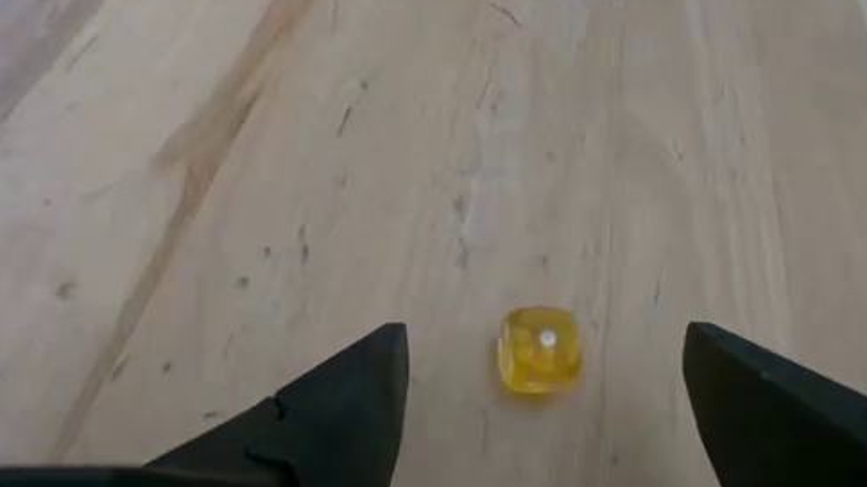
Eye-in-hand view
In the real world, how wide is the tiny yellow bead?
That'd be about 1.6 cm.
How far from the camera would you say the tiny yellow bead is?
Close to 11.3 cm.
